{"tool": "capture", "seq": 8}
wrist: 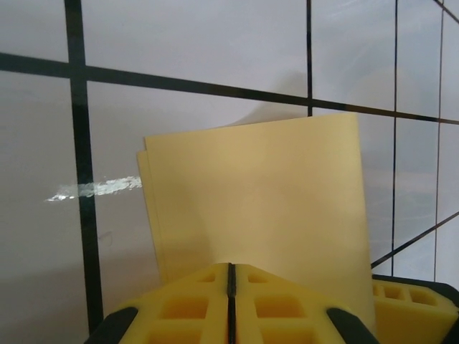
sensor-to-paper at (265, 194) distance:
11 cm
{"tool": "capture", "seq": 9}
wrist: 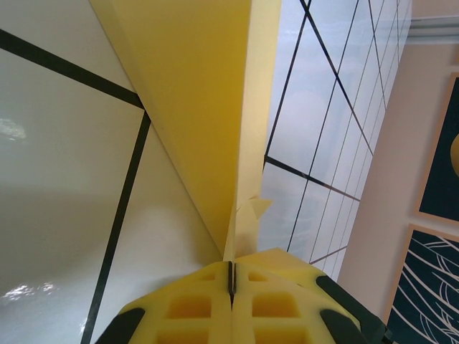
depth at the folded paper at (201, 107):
12 cm
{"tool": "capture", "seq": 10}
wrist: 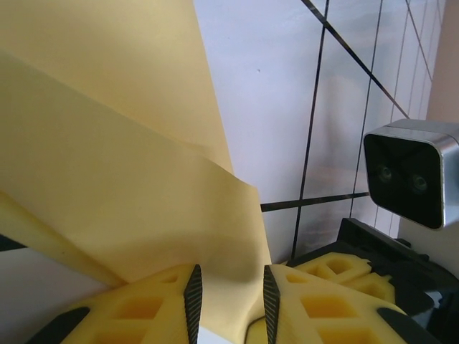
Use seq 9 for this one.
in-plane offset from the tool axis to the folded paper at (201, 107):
left: 1 cm; up: 4 cm
